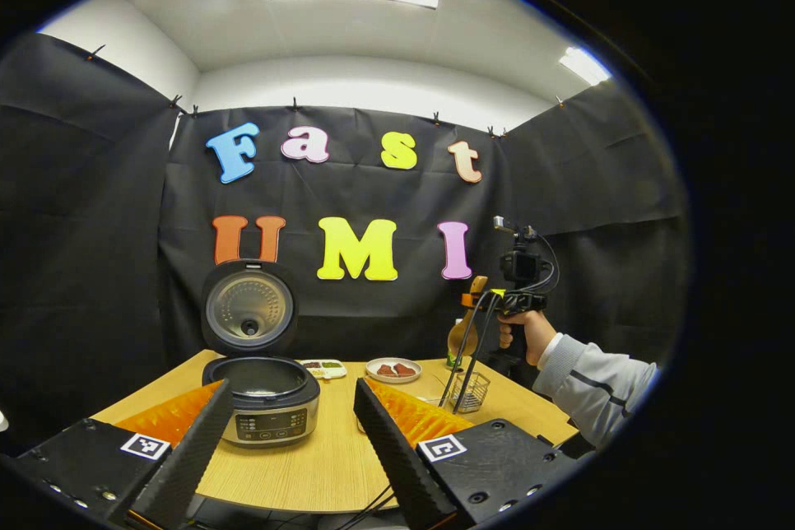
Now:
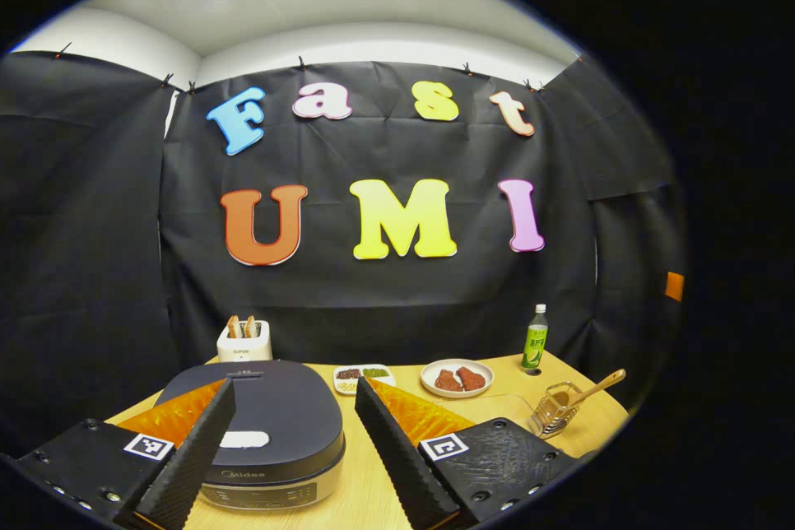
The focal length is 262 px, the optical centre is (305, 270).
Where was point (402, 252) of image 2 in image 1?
[354, 275]
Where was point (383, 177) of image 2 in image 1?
[346, 215]
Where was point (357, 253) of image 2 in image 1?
[320, 275]
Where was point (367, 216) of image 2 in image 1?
[330, 246]
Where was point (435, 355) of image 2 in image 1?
[378, 355]
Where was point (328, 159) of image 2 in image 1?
[305, 196]
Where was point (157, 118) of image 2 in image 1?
[163, 138]
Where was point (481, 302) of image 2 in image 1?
[415, 316]
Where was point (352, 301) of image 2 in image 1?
[313, 311]
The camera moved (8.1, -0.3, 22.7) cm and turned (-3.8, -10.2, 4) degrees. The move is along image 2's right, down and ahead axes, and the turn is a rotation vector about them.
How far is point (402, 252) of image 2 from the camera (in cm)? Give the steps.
Same point in image 1: (354, 275)
Lens distortion: small
Corrected for the turn = (354, 275) rotated by (3.8, 10.2, -4) degrees = (404, 252)
Parallax in x = 404 - 402 = 2 px, too small to triangulate
Estimated depth: about 80.5 cm
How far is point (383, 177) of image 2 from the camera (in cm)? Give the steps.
Same point in image 1: (346, 215)
Lens distortion: too large to triangulate
Estimated depth: about 81.3 cm
